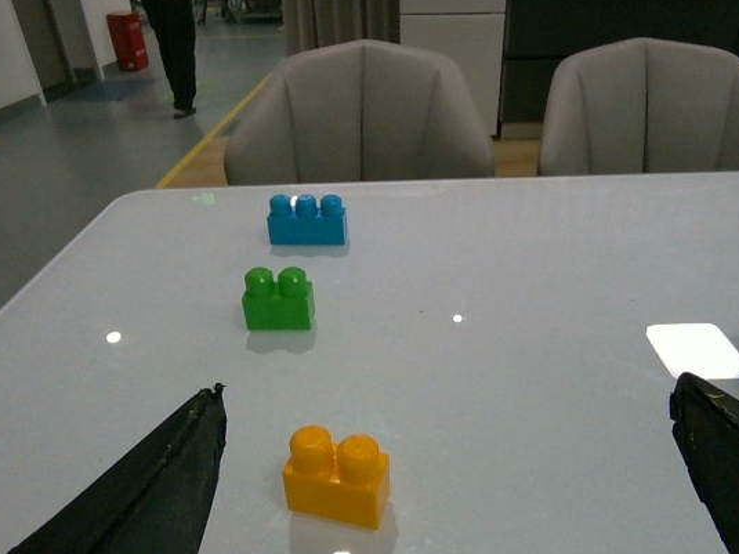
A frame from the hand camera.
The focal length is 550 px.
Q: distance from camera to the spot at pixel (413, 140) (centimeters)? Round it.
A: 103 cm.
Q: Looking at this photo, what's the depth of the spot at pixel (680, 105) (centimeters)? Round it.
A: 101 cm.
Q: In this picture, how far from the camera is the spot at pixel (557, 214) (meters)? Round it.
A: 0.77 m.
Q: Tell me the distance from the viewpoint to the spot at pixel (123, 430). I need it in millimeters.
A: 455 mm.
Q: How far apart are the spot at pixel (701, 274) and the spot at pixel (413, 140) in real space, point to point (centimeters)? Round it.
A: 57 cm.
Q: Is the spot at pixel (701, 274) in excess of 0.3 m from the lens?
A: Yes.
